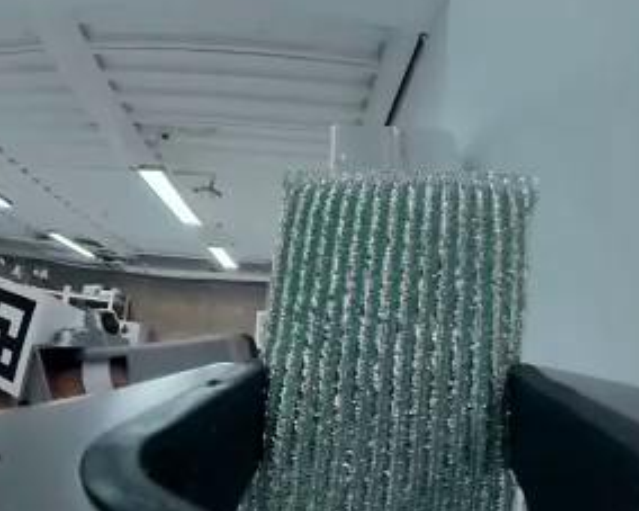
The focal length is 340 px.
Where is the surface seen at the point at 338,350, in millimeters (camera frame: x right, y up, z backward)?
(5, -26, -93)

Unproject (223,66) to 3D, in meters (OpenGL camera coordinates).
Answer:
(-0.621, 1.125, -1.880)

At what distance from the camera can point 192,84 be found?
6.683 ft

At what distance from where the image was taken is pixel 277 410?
0.092 metres

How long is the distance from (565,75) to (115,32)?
87.21 inches

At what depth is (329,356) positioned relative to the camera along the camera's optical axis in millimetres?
93

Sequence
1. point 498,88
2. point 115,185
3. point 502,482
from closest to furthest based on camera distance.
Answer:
point 502,482, point 498,88, point 115,185

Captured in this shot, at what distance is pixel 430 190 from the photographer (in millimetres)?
94

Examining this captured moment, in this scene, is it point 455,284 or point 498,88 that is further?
point 498,88

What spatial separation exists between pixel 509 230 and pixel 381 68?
2006 mm

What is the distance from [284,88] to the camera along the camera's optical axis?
205.0 centimetres

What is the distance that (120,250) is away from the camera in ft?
19.229

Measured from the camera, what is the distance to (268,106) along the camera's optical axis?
2230 mm

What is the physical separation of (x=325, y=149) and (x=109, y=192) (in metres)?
2.613

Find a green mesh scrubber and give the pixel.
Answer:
[399, 356]

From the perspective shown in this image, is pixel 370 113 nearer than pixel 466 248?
No

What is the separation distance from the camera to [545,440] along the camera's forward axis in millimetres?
61

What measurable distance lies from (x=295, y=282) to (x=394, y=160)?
82.1 centimetres
